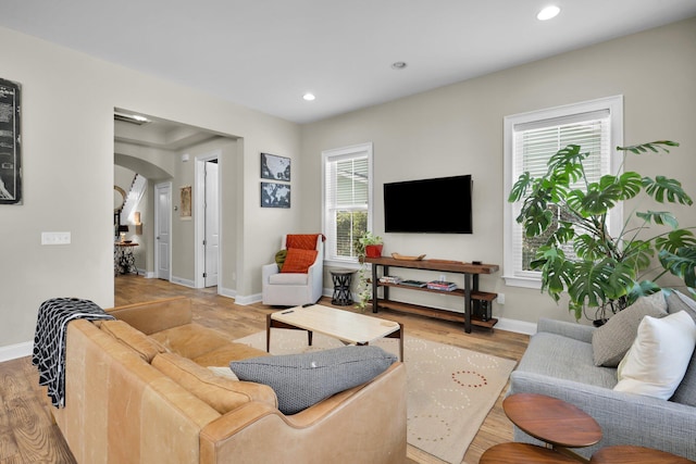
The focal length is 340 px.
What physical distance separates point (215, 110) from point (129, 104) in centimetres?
103

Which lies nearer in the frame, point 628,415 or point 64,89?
point 628,415

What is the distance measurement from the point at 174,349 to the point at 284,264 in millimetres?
2864

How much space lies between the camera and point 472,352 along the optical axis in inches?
117

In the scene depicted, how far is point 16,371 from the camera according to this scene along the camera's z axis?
104 inches

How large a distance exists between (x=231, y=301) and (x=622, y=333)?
459cm

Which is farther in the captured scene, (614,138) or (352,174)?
(352,174)

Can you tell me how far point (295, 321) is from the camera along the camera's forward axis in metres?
2.54

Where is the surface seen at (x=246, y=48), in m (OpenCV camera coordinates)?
(-0.96, -1.74, 3.17)

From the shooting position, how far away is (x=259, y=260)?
501 cm

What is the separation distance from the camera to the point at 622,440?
1.21m

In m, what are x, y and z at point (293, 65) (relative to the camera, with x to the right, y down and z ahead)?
(-0.58, -1.75, 3.52)

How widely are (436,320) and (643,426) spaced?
2822mm

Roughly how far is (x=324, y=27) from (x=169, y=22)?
4.21ft

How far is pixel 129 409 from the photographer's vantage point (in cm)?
92

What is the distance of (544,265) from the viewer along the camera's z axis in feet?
7.98

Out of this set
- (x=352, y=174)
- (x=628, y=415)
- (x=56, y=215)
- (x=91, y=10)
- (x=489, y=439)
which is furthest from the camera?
(x=352, y=174)

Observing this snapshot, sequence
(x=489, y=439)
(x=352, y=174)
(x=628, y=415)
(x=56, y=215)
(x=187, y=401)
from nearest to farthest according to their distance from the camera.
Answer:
1. (x=187, y=401)
2. (x=628, y=415)
3. (x=489, y=439)
4. (x=56, y=215)
5. (x=352, y=174)

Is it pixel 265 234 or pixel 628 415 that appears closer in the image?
pixel 628 415

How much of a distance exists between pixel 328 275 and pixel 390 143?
7.25 feet

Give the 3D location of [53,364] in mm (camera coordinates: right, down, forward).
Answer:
(-1319, 595, 1502)

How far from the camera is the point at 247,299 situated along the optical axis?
15.8 feet

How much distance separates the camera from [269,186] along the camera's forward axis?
5086 mm
